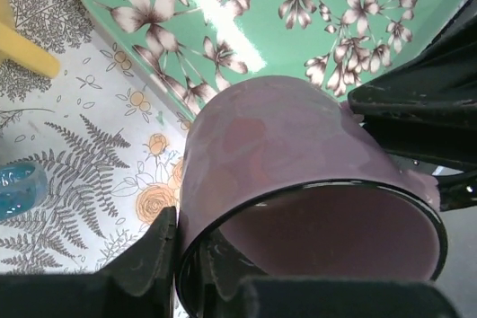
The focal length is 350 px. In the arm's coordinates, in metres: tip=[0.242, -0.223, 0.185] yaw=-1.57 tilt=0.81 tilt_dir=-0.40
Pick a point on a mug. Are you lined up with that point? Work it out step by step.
Mug: pixel (289, 150)
Going straight down, the gripper lands at: (112, 166)
Gap right in the image ≈ 0.014 m
Gap up in the image ≈ 0.032 m
Image right, in the arm's axes = (cos(yaw), sin(yaw)) = (cos(-1.57), sin(-1.57)) = (0.001, -1.000)
Image up, in the arm's axes = (-sin(yaw), cos(yaw)) = (1.000, 0.001)
Move = gap right · image right + gap up · image up = 0.014 · (0.001, -1.000) + 0.032 · (1.000, 0.001) = (0.032, -0.014) m
New position = tip + move = (0.242, -0.223) + (0.032, -0.014) = (0.274, -0.237) m
Length of the move = √(0.032² + (-0.014)²) = 0.035 m
Lined up (within 0.02 m)? 0.035 ≥ 0.02, so no
